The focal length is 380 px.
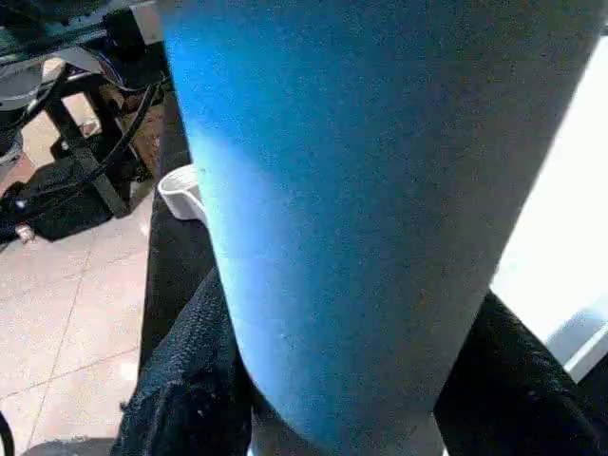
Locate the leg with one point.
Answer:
(360, 190)

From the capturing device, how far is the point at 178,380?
6.1 centimetres
